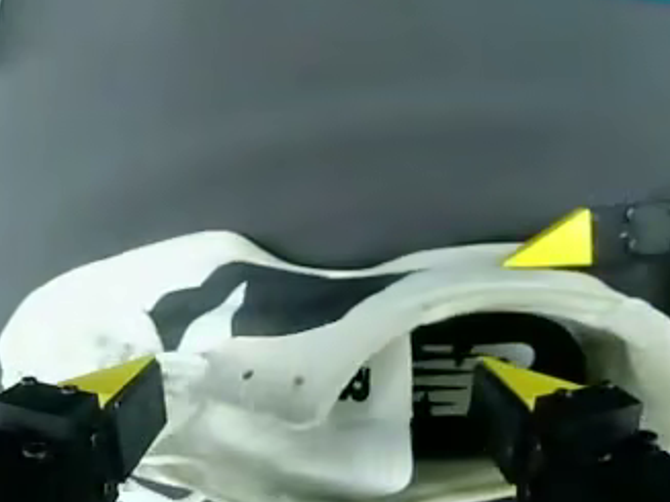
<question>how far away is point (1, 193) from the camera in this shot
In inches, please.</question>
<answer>roughly 9.0 inches</answer>
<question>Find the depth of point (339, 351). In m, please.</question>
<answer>roughly 0.112 metres</answer>
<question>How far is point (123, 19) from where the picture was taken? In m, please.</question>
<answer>roughly 0.222 metres</answer>
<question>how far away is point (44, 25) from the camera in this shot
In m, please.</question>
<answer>roughly 0.230 metres</answer>
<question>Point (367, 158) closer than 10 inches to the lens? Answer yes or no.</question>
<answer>yes</answer>
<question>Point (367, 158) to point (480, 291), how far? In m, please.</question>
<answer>roughly 0.105 metres</answer>
